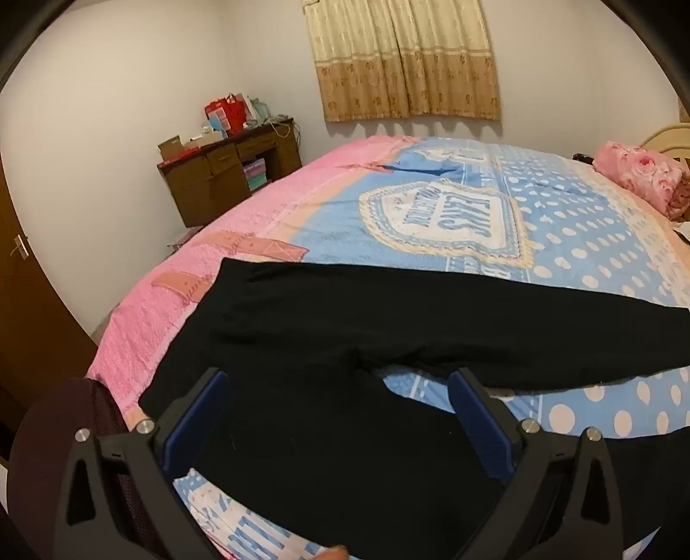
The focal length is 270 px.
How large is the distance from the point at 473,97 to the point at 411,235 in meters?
1.955

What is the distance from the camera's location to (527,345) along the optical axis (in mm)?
212

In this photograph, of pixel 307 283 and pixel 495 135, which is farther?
pixel 495 135

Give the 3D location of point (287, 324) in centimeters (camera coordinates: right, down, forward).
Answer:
(-5.6, 3.4, 28.9)

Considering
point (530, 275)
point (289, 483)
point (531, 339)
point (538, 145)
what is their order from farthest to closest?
point (538, 145) → point (530, 275) → point (531, 339) → point (289, 483)

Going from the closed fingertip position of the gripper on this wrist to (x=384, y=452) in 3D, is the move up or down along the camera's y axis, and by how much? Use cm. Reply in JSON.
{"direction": "down", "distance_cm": 8.7}

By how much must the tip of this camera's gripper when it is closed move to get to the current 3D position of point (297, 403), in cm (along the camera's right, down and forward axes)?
(-3.6, 6.4, 9.0)

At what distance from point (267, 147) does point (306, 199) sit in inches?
72.35

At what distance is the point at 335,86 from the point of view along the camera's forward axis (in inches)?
69.03

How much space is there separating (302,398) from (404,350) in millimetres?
101

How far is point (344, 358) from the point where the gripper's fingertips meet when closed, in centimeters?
10.8

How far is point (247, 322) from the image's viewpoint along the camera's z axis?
0.302 meters

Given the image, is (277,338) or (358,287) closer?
(277,338)

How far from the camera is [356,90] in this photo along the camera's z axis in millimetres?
1722

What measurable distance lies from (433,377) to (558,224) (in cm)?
44.1

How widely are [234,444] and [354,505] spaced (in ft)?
0.405

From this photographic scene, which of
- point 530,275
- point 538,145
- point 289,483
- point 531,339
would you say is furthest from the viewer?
point 538,145

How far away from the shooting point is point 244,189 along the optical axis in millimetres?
1813

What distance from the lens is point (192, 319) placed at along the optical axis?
1.059 feet

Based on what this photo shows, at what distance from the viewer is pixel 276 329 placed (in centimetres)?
28.4

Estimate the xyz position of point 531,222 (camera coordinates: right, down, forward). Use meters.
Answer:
(0.374, -0.139, 0.394)

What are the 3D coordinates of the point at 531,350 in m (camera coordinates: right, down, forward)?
(0.194, 0.056, 0.207)

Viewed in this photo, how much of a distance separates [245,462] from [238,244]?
363mm

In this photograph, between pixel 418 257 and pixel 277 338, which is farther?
pixel 418 257

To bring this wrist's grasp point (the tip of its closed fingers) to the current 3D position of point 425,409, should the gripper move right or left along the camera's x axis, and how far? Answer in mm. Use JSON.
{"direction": "right", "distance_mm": 72}

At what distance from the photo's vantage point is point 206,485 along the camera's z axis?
18.8 centimetres

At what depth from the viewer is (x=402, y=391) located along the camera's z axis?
0.727 ft
